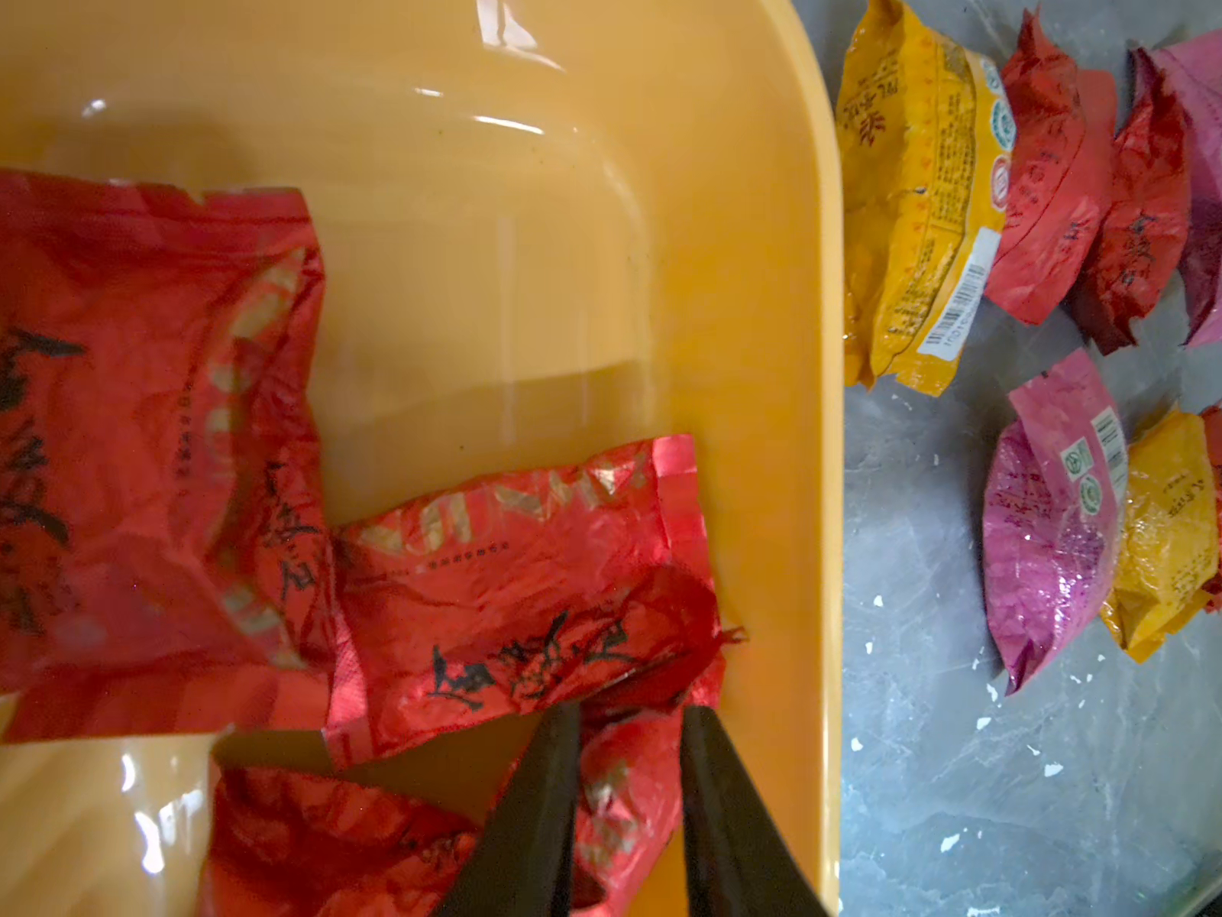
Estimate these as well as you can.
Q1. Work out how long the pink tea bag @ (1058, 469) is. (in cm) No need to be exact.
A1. About 13 centimetres.

